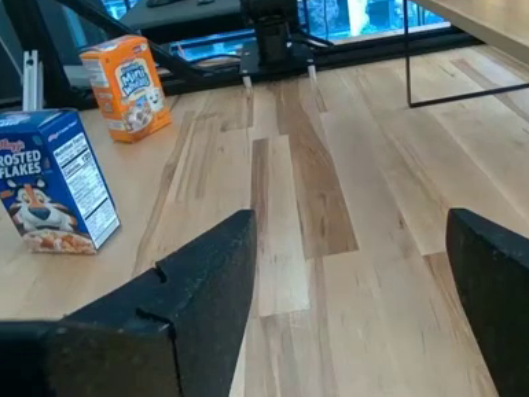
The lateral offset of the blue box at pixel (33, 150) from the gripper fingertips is 23 cm left.
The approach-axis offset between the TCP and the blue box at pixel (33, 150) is 23 cm.
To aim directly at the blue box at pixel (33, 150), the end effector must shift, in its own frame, down.
